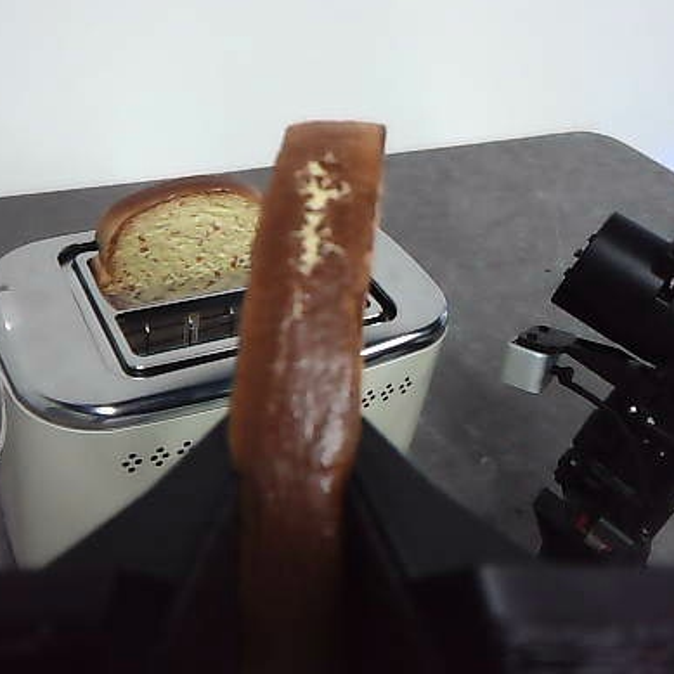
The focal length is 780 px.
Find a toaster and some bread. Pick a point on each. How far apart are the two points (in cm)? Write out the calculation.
Toaster: at (111, 392), depth ≈ 36.6 cm
Bread: at (172, 239), depth ≈ 44.7 cm
Offset across the image ≈ 7.5 cm
Depth offset = 44.7 − 36.6 = 8.1 cm
Distance = √(offset across the image² + depth offset²) = √(7.5² + 8.1²) = 11.0 cm
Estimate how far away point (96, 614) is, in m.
0.054
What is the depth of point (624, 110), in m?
1.247
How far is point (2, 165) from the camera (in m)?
0.828
